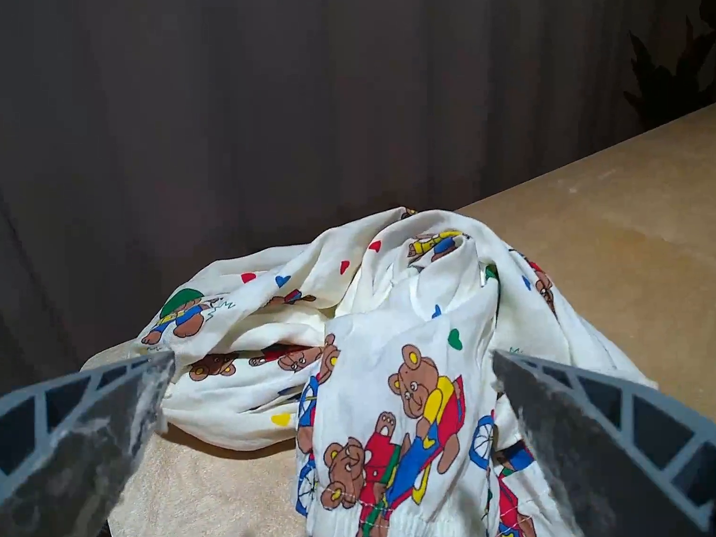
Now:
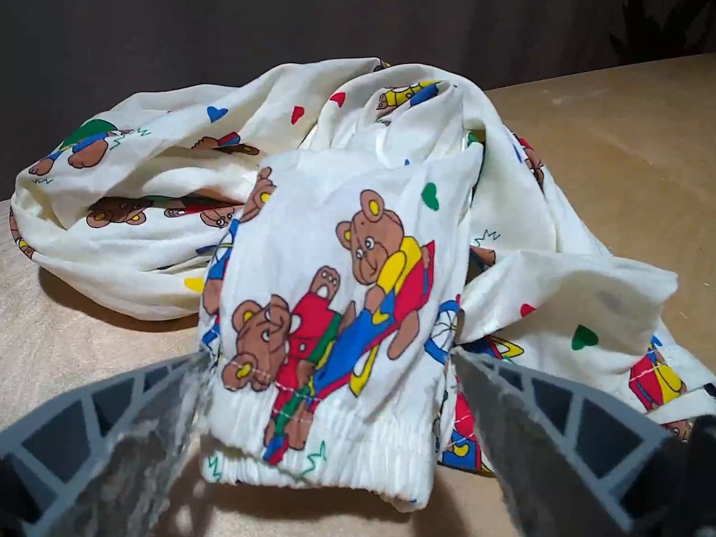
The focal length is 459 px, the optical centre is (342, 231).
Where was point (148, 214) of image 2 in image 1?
[237, 365]
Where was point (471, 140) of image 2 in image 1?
[487, 275]
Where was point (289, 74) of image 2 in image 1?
[334, 238]
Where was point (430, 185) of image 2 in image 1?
[453, 331]
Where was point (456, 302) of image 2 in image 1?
[491, 417]
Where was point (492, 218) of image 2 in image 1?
[514, 338]
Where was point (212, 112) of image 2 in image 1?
[279, 280]
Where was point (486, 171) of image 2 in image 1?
[503, 300]
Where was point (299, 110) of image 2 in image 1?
[345, 263]
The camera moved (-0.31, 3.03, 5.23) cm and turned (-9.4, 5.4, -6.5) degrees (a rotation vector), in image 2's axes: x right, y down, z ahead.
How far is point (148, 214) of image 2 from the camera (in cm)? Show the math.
Same point in image 1: (237, 365)
Lens distortion: small
Corrected for the turn = (237, 365) rotated by (9.4, -5.4, 6.5) degrees = (184, 274)
Shift in y = 274 - 214 = 60 px
Pixels from centre = 274 - 231 = 43 px
Depth = (focal length * move down - pixels from centre * move ahead) / shift = (459 * 3.03 - 43 * 5.23) / 60 = (1390.77 - 224.89) / 60 = 1165.88 / 60 = 19.4 cm
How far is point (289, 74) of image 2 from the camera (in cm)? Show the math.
Same point in image 1: (334, 238)
Lens distortion: small
Corrected for the turn = (334, 238) rotated by (9.4, -5.4, 6.5) degrees = (294, 159)
Shift in y = 159 - 74 = 85 px
Pixels from centre = 159 - 231 = -72 px
Depth = (focal length * move down - pixels from centre * move ahead) / shift = (459 * 3.03 - (-72) * 5.23) / 85 = (1390.77 - (-376.56)) / 85 = 1767.33 / 85 = 20.8 cm
